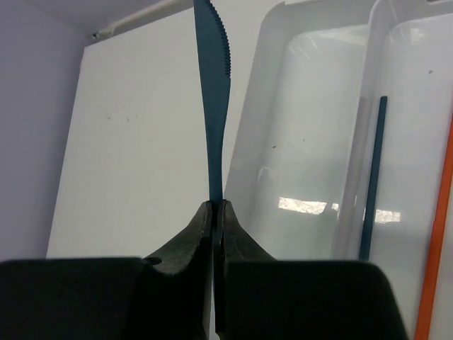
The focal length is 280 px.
The orange stick is located 12.8 centimeters from the end effector's fingertips.
